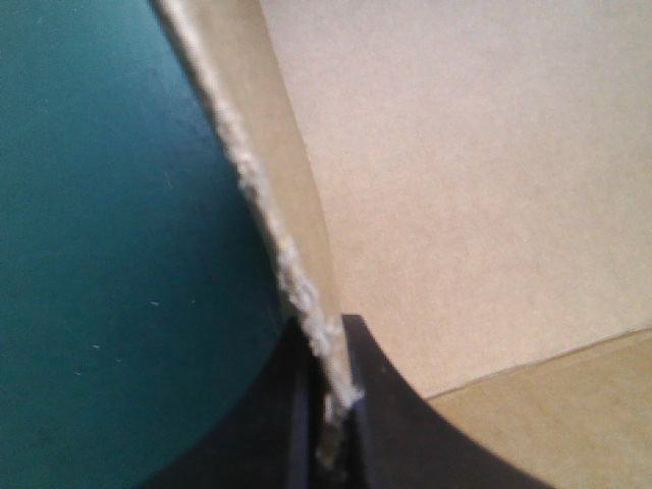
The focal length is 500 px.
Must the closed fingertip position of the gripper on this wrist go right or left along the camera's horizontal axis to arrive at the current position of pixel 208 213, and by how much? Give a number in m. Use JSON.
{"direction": "left", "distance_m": 0.050}

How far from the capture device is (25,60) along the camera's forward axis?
0.650 ft

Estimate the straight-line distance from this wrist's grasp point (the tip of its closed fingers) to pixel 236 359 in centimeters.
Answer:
11.2

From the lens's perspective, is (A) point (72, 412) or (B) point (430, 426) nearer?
(B) point (430, 426)

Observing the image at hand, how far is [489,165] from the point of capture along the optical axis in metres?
0.22

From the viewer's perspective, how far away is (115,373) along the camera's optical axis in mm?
215

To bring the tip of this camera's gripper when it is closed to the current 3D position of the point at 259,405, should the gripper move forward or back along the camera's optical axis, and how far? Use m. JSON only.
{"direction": "back", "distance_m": 0.041}

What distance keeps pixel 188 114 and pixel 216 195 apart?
3.5 cm

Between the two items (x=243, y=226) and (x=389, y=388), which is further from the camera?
(x=243, y=226)

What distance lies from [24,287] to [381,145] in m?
0.16

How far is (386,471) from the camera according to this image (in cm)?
6.1

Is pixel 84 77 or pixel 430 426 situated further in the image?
pixel 84 77

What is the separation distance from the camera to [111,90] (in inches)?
7.98

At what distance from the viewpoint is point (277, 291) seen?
8.63 inches

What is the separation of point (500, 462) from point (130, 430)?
0.20m

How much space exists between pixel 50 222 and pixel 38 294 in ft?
0.10

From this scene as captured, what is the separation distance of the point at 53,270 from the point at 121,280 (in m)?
0.03

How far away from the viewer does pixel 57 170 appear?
0.20m

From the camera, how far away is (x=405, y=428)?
2.82 inches

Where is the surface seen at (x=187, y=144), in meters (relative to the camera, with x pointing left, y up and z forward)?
(0.055, 0.031, 0.208)

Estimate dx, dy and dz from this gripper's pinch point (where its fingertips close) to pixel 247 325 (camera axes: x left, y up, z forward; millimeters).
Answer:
(34, -15, 99)

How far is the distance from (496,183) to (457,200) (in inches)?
0.73

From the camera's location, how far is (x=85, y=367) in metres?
0.21

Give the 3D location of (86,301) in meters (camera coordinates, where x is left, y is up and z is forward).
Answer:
(0.098, -0.034, 0.210)

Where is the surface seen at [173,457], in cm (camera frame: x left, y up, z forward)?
(6.5, -10.4, 22.2)
